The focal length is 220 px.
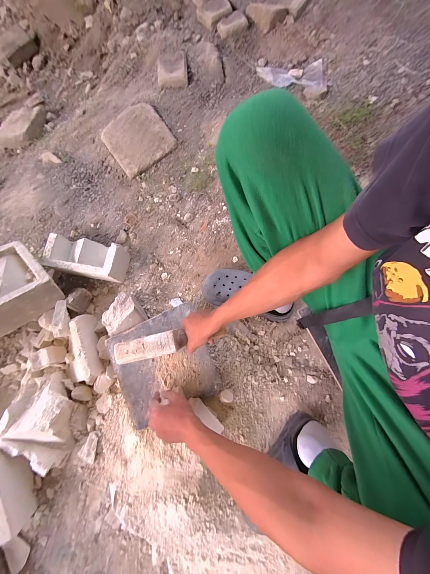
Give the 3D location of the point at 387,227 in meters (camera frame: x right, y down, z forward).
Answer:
(0.172, -0.059, 0.215)

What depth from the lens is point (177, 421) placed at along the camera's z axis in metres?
0.424

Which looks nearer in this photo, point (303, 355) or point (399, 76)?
point (303, 355)

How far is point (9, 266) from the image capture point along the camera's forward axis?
57.7cm

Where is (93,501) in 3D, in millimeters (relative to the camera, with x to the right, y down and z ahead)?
(-318, 561, 567)

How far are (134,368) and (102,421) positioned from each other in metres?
0.188

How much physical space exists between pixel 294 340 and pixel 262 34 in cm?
109.5

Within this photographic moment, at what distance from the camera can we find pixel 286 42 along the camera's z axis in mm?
800

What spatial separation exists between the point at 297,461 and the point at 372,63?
1.275m

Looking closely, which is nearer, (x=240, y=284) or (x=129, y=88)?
(x=240, y=284)

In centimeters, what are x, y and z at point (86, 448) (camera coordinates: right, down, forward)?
(-33.8, 42.2, 56.7)

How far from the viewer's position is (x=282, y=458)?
1.577 feet

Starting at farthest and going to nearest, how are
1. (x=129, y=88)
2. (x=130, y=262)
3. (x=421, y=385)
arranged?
(x=129, y=88)
(x=130, y=262)
(x=421, y=385)

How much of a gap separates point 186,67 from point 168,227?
1.817 ft

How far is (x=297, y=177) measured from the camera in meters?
0.264

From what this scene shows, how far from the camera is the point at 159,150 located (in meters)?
0.694

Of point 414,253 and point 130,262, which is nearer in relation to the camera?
point 414,253

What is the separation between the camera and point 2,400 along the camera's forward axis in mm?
639

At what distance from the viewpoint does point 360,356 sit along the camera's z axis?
13.59 inches

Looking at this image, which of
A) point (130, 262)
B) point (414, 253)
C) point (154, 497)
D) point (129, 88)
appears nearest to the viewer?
point (414, 253)

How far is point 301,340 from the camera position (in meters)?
0.645

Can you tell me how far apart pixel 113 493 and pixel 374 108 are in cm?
142.6

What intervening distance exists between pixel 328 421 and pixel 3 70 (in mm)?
2012
